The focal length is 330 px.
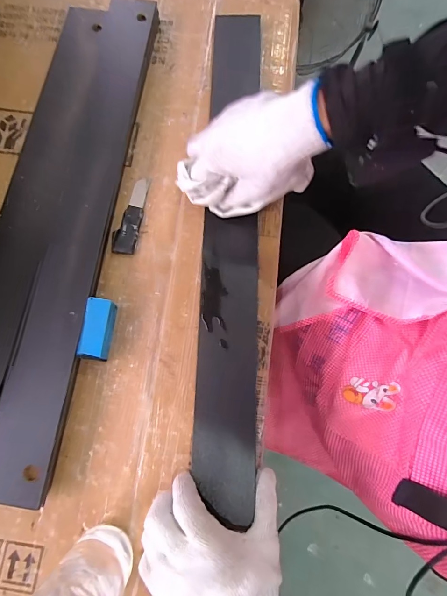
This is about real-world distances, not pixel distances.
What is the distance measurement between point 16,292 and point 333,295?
0.36 m

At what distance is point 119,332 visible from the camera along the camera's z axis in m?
0.35

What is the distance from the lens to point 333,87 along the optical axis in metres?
0.26

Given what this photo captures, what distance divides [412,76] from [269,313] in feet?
0.75

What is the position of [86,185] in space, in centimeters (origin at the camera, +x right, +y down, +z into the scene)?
(-16.3, -13.3, 38.4)

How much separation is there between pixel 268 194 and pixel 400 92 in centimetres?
12.5

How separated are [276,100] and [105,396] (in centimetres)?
32.3

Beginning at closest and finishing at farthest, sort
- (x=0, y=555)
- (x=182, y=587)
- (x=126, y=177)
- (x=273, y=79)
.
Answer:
(x=182, y=587), (x=0, y=555), (x=126, y=177), (x=273, y=79)

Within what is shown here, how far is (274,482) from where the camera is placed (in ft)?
1.01

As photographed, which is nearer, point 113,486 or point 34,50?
point 113,486

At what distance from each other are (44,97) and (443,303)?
0.56 metres

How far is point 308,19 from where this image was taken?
116.4 centimetres

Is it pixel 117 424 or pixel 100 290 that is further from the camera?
pixel 100 290

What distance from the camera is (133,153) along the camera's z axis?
403mm

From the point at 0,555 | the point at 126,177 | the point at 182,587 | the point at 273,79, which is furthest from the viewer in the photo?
the point at 273,79

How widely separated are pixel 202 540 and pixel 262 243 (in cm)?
28.9

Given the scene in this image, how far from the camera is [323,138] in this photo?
273 millimetres

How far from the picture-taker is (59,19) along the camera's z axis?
441 millimetres

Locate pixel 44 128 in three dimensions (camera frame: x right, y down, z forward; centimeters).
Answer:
(-22.8, -21.5, 41.0)

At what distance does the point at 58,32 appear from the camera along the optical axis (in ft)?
1.44

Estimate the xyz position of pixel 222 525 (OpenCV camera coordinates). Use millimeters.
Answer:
(-2, 191, 274)

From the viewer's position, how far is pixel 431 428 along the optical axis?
32.3 centimetres

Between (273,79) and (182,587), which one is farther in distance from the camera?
(273,79)
